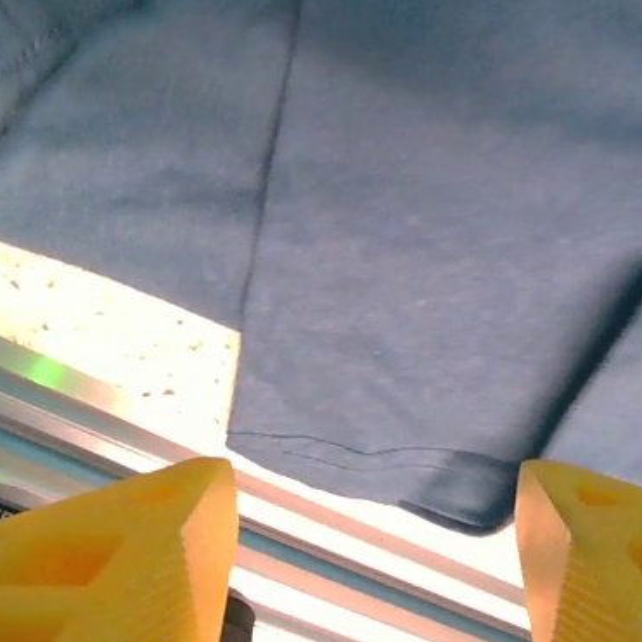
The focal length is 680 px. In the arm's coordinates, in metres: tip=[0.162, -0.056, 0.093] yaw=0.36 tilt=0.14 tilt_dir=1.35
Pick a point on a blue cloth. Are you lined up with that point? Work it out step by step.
Blue cloth: pixel (526, 130)
Going straight down, the gripper lands at: (351, 263)
Gap right in the picture ≈ 0.043 m
Gap up in the picture ≈ 0.035 m
Picture right, in the arm's axes = (cos(yaw), sin(yaw)) = (cos(0.36), sin(0.36)) = (0.936, 0.352)
Picture up, in the arm's axes = (-sin(yaw), cos(yaw)) = (-0.352, 0.936)
Move = gap right × picture right + gap up × picture up = 0.043 × (0.936, 0.352) + 0.035 × (-0.352, 0.936) = (0.028, 0.048) m
New position = tip + move = (0.162, -0.056) + (0.028, 0.048) = (0.190, -0.008) m
Distance to move = √(0.028² + 0.048²) = 0.056 m
Lined up (within 0.02 m)? 0.056 ≥ 0.02, so no
